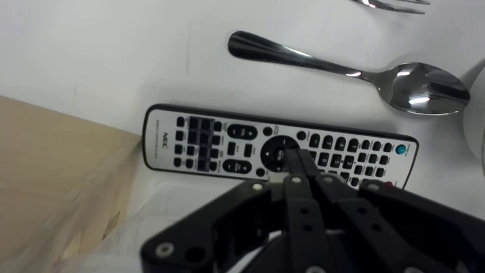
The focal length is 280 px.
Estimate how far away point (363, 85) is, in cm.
20.6
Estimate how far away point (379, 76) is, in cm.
20.1
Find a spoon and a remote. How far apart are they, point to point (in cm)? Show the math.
Spoon: pixel (420, 89), depth: about 19.6 cm
Remote: pixel (201, 141), depth: about 18.7 cm
Difference in the image plane: about 15.7 cm
Depth difference = 19.6 - 18.7 = 0.9 cm
Distance = sqrt(difference in the image plane^2 + depth difference^2) = sqrt(15.7^2 + 0.9^2) = 15.7 cm
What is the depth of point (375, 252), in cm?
7.7
